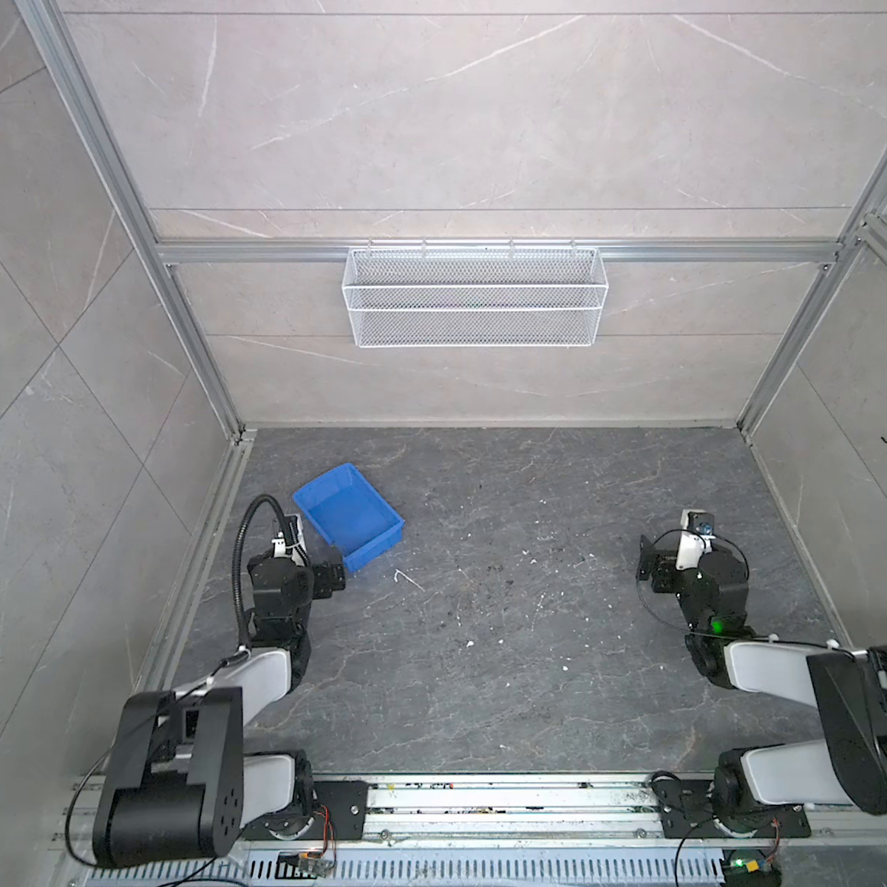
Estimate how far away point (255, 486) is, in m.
1.127
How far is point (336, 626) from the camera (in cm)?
92.6
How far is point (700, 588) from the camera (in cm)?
72.7
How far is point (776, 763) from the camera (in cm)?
60.1
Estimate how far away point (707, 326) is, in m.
1.078
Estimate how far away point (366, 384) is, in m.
1.190
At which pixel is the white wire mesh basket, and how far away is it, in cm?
(569, 307), 90.1 cm
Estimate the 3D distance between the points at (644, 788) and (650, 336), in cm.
80.2
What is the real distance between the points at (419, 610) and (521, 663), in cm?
19.8
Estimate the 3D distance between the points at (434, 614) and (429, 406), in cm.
50.1
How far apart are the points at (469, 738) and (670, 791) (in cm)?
29.4
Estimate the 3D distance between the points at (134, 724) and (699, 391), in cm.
117.1
